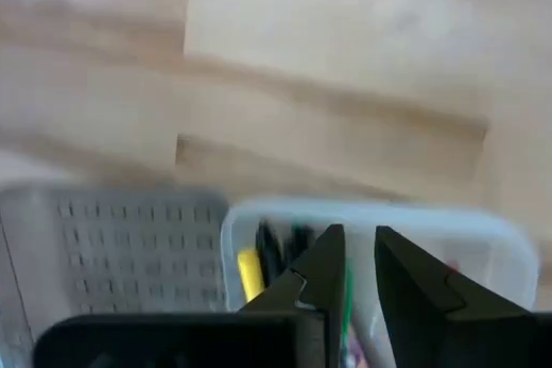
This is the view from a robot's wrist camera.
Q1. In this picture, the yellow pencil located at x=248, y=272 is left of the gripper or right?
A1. left

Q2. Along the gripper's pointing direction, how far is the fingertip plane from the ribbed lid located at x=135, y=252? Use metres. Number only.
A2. 0.082

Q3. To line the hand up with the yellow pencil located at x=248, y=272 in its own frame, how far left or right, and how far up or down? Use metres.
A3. 0.047 left, 0.039 down

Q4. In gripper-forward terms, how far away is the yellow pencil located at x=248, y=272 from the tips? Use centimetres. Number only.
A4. 3.8

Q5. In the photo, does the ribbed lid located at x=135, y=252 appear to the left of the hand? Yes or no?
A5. Yes.

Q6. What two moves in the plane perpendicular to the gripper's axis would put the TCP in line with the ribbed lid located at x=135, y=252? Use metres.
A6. 0.127 left, 0.056 down

